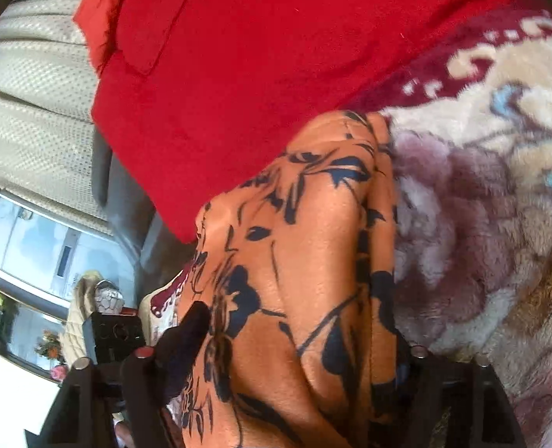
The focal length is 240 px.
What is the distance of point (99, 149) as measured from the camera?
55.9 centimetres

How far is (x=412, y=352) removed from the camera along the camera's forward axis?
66mm

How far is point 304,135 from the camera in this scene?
0.146m

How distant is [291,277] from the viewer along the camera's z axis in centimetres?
7.8

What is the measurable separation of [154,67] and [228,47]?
179 millimetres

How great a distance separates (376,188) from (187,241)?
0.485 m

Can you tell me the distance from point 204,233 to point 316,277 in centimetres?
18.1

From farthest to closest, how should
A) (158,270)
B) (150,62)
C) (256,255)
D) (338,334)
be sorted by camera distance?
(158,270) → (150,62) → (256,255) → (338,334)

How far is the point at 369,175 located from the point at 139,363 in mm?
115

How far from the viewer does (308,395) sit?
5.8 cm

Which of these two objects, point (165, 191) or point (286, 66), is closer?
point (286, 66)

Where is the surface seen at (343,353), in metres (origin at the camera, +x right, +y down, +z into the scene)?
(0.020, 0.038, 0.061)

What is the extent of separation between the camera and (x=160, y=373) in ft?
0.215

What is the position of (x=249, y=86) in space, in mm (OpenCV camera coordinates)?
(-34, -180, 273)

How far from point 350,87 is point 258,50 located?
12.5cm

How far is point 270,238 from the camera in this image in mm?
98

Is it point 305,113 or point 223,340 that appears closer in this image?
point 223,340

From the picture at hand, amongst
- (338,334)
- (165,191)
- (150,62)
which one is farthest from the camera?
(165,191)

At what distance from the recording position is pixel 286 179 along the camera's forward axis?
119 millimetres

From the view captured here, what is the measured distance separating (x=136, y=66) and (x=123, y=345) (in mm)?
484

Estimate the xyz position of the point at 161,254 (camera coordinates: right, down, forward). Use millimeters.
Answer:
(-324, 84, 620)

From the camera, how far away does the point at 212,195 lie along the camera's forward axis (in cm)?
41.1
